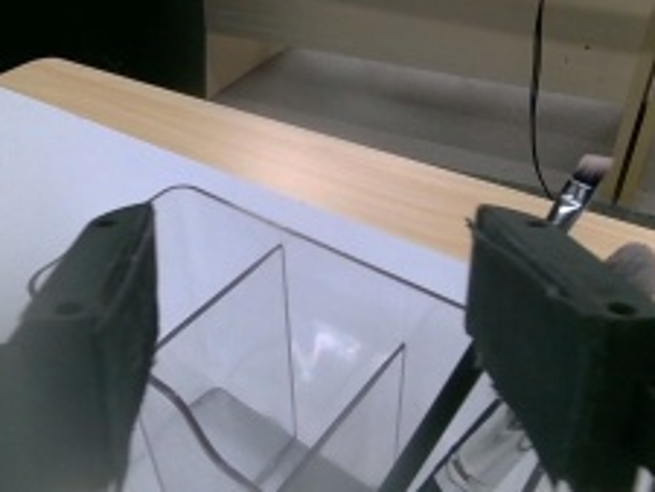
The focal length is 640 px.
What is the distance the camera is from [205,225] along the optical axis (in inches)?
7.76

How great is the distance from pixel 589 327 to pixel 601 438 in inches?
0.54

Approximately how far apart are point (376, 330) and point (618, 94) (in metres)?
1.330

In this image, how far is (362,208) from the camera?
15.50 inches

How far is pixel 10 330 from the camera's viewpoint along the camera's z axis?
0.286m

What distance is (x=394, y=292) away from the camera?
0.167m

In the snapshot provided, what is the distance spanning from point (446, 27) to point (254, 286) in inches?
53.22

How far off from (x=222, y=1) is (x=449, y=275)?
1547 millimetres

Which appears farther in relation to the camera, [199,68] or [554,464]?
[199,68]

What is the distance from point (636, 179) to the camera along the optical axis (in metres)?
1.437

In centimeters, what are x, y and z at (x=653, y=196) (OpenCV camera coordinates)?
(71.8, -11.3, 148.4)

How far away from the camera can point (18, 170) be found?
395 mm

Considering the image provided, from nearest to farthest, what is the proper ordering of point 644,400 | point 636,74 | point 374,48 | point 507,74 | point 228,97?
point 644,400
point 636,74
point 507,74
point 374,48
point 228,97

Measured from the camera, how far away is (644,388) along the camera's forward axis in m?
0.074

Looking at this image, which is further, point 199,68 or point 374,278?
point 199,68

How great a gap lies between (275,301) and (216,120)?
1.059 ft

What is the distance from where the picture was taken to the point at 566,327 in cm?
7.6

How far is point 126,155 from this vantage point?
40.7 centimetres

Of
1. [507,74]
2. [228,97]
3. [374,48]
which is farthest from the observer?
[228,97]

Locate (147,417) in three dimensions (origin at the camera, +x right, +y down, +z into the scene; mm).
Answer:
(-44, 42, 153)

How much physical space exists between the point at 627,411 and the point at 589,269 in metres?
0.017

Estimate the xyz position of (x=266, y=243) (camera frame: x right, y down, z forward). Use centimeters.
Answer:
(-1.8, -0.1, 18.6)

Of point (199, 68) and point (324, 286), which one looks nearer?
point (324, 286)
